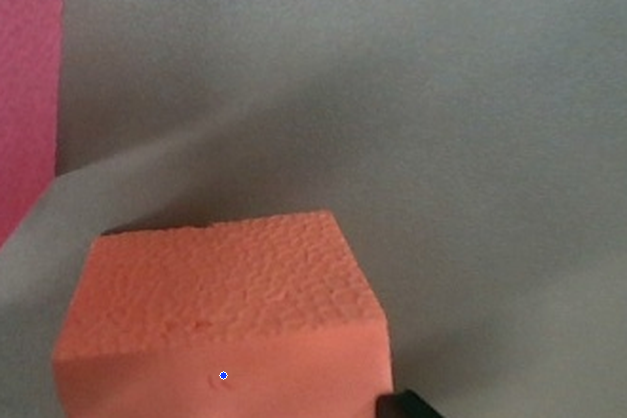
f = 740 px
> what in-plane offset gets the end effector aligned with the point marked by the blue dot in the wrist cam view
0.4 inches right, 0.7 inches up.
